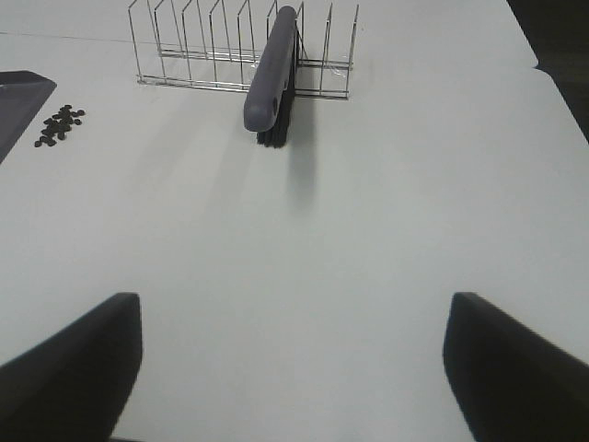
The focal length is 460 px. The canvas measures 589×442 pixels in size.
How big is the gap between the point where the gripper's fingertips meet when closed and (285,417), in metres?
0.255

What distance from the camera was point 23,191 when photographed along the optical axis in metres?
0.495

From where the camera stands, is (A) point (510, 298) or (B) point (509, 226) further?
(B) point (509, 226)

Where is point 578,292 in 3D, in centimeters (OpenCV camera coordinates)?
(25.8, 8.0, 42.4)

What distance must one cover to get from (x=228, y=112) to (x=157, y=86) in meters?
0.117

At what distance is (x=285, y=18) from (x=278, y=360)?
1.373 feet

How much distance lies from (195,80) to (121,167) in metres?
0.193

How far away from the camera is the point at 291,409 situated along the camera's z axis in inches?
13.64

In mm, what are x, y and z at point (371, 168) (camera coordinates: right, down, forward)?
(89, -43, 535)

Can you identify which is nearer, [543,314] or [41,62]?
[543,314]

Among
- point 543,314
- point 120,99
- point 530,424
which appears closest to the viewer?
point 530,424

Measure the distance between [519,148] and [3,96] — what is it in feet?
2.169

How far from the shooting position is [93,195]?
0.493 metres

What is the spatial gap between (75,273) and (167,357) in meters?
0.127

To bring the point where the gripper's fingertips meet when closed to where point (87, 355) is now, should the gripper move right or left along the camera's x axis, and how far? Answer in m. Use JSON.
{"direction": "left", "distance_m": 0.040}

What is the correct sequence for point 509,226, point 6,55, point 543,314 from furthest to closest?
point 6,55, point 509,226, point 543,314

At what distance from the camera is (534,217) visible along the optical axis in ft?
1.595

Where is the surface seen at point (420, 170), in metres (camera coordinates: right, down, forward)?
(0.145, -0.039, 0.533)

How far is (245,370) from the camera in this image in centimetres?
36.6

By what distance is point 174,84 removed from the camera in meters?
0.645

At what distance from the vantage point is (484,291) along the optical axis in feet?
1.386

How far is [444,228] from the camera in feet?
1.553

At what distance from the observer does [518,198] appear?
19.91 inches

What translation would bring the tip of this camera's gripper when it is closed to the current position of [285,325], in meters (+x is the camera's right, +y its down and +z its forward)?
(-0.008, 0.072, 0.273)

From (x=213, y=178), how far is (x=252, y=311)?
0.177m

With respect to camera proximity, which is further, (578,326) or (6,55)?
(6,55)

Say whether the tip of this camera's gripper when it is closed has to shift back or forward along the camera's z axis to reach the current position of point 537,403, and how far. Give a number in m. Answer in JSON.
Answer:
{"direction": "back", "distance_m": 0.039}
